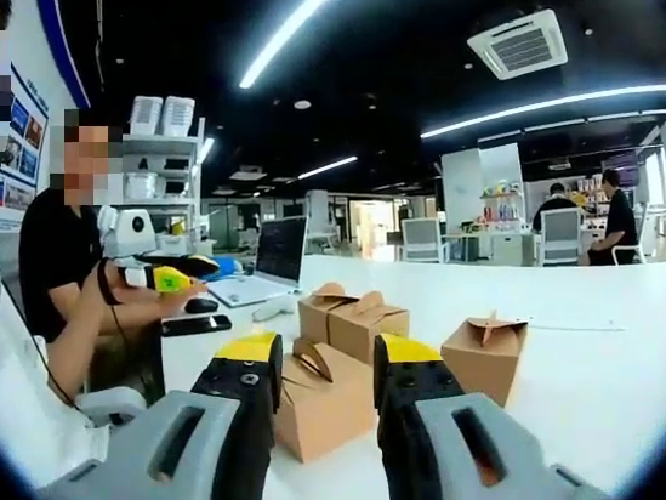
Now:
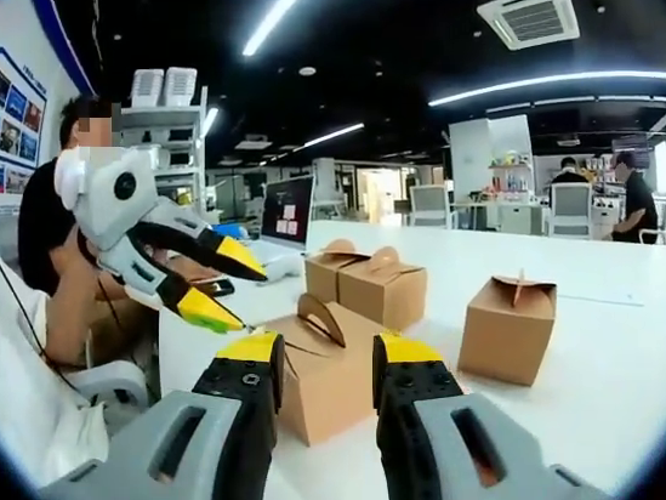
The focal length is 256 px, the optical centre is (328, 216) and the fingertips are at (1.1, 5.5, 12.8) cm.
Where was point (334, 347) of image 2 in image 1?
[323, 382]
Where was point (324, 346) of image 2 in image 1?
[314, 380]
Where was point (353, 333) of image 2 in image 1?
[339, 370]
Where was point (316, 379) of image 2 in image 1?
[308, 406]
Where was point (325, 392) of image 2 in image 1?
[316, 416]
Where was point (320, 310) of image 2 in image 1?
[311, 350]
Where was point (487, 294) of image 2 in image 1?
[460, 335]
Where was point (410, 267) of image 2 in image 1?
[394, 309]
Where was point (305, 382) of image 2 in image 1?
[299, 407]
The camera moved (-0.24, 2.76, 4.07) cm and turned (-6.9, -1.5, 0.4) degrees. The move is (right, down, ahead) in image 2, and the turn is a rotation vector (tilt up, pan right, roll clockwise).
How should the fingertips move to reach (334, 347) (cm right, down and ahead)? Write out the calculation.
In image 1: (323, 382)
Lens distortion: too large to triangulate
Estimated depth ≈ 17.2 cm
Right of the camera ≈ 0.5 cm
Down from the camera ≈ 9.7 cm
From the fingertips = (right, down, depth) - fingertips = (0.5, 9.7, 17.2) - (1.1, 5.5, 12.8) = (-0.6, 4.2, 4.4) cm
Between the fingers? no
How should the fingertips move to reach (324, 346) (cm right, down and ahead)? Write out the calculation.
In image 1: (314, 380)
Lens distortion: too large to triangulate
Estimated depth ≈ 17.5 cm
Right of the camera ≈ -0.3 cm
Down from the camera ≈ 9.8 cm
From the fingertips = (right, down, depth) - fingertips = (-0.3, 9.8, 17.5) - (1.1, 5.5, 12.8) = (-1.4, 4.3, 4.7) cm
Between the fingers? no
